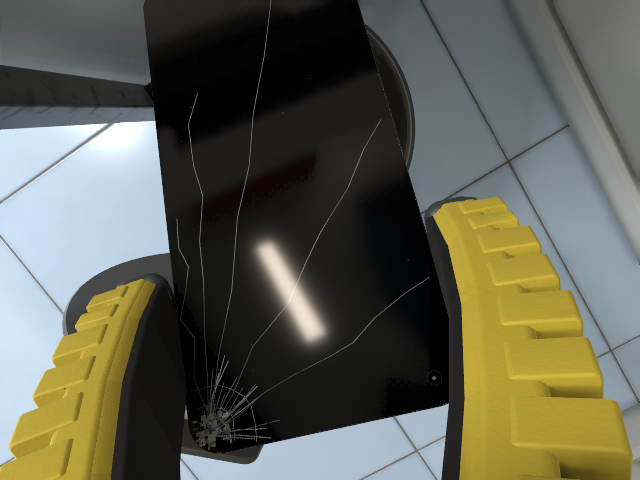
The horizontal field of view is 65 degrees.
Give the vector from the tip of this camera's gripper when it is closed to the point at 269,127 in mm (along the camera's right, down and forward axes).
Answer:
(-11, -48, 14)

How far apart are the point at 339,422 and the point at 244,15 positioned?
0.13m

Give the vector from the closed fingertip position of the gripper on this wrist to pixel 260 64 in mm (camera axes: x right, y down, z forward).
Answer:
(-15, -70, 22)

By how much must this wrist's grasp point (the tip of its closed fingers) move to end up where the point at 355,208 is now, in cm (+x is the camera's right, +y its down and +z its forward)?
(1.5, -2.2, 0.2)

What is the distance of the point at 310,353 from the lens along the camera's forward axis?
13.1 cm

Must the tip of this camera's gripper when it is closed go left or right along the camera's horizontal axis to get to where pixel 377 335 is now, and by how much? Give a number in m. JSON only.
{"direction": "right", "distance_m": 0.019}

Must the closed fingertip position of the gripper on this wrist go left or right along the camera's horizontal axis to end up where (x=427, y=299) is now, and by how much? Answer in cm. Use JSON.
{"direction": "right", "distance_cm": 3.3}

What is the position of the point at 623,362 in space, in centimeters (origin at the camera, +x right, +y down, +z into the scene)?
(55.3, 22.3, 90.8)

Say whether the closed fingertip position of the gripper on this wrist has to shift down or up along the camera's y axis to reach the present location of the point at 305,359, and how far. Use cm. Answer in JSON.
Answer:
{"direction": "down", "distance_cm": 1.8}

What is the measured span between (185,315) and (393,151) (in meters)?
0.07

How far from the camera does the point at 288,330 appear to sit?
0.13 m

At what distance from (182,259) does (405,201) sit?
2.60 inches

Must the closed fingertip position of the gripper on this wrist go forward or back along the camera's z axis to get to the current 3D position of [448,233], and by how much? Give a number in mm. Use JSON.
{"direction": "back", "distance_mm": 22}

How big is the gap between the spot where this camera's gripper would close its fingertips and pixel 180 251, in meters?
0.04

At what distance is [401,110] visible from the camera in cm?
50.6

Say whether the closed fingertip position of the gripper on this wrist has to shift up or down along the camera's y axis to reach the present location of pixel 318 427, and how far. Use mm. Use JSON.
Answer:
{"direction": "down", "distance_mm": 33}

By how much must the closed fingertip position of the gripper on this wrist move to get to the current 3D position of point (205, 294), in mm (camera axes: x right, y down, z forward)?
(-28, 2, 1)

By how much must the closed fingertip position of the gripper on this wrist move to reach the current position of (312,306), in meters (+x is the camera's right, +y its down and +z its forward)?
(0.002, 0.004, -0.005)

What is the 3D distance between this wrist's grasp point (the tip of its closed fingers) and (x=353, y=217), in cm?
2.4

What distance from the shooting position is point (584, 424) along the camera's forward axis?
62 mm
